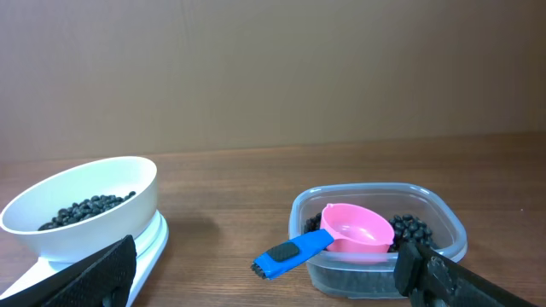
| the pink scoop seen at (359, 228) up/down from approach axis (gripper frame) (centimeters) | 13.2 down |
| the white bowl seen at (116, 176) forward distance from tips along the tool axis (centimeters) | 29.1 |
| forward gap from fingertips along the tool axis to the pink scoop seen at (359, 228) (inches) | 6.8 |
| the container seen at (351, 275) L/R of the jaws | right |
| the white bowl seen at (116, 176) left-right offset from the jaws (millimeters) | 235 left |
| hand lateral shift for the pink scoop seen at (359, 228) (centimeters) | 9.8 right |
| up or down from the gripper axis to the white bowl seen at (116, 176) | down |
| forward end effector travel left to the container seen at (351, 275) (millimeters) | 108 |
